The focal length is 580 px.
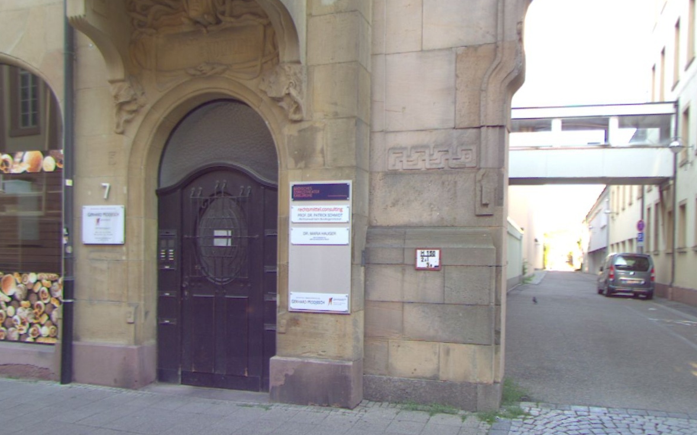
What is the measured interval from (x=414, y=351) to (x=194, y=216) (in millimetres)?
2776

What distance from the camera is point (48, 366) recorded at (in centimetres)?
651

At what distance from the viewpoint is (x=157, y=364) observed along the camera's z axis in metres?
6.40

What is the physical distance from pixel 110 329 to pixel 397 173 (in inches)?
136

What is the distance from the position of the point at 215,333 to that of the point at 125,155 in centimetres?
207

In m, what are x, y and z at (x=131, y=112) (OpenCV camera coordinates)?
(-2.28, -1.05, 6.33)

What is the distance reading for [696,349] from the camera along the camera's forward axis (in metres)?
8.09

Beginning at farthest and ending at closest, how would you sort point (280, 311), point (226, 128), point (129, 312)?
point (226, 128) → point (129, 312) → point (280, 311)

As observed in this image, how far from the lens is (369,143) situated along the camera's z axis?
5798 millimetres

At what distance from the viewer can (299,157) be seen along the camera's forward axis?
18.5ft

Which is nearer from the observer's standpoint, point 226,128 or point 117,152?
point 117,152

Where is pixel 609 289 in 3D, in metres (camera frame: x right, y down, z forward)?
(10.68, 2.82, 23.37)

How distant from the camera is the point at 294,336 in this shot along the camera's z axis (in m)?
5.55

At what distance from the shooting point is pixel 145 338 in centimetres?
641

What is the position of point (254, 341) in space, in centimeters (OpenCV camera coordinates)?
(-98, 125, 603)

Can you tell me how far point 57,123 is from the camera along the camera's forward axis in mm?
6509

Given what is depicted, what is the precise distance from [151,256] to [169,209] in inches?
21.5

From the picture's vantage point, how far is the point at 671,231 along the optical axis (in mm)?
21077

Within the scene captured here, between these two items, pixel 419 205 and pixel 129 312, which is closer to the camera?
pixel 419 205

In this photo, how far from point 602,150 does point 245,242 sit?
19.7 m

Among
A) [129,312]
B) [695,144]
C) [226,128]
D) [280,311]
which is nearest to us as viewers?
[280,311]

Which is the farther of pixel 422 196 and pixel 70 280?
pixel 70 280

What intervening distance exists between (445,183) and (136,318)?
11.8 ft
